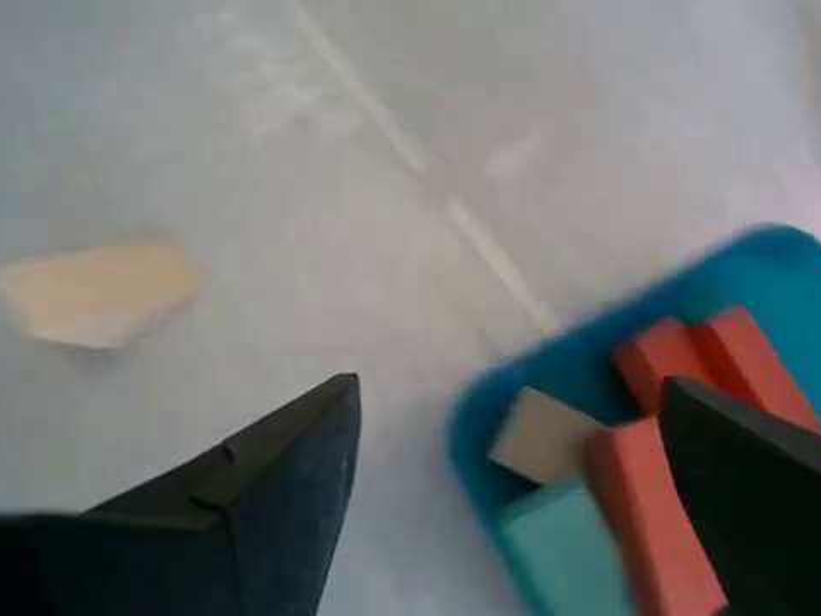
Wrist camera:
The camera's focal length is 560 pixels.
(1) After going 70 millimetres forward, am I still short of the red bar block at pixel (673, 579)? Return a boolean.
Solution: False
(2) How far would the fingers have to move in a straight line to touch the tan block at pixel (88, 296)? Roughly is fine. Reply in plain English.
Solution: It's 166 millimetres.
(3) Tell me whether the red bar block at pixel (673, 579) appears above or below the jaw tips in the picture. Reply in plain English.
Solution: In the picture, the red bar block at pixel (673, 579) is below the jaw tips.
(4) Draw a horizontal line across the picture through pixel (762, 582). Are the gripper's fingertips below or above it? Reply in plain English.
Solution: The gripper's fingertips appear above pixel (762, 582) in the picture.
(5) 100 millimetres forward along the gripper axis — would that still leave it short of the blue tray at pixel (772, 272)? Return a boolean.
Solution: False
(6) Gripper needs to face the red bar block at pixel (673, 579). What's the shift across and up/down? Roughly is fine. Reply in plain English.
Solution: Needs 55 millimetres right and 79 millimetres down to point at the red bar block at pixel (673, 579).
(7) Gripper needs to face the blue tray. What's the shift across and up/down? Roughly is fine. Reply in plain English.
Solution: Correction is 91 millimetres right and 3 millimetres up.
